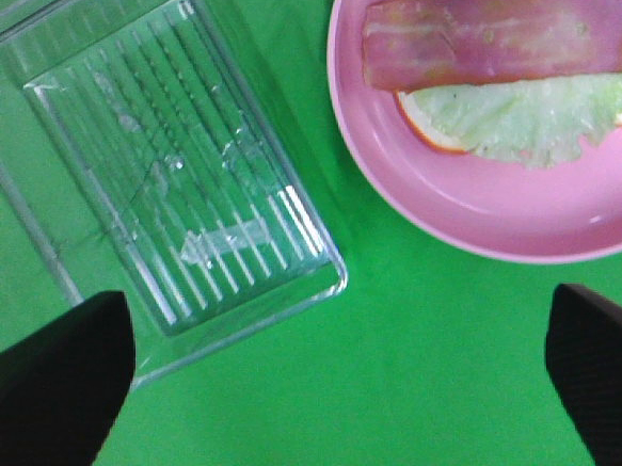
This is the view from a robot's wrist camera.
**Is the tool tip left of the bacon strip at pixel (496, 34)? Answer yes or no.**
Yes.

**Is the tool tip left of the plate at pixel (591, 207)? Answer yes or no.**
Yes.

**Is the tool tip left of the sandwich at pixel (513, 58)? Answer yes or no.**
Yes.

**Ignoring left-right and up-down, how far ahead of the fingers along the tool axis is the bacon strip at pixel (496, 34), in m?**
Roughly 0.154 m ahead of the tips.

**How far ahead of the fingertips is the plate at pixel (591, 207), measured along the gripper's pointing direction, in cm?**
Approx. 15.4 cm.

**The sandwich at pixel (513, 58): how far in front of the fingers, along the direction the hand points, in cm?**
About 15.2 cm.

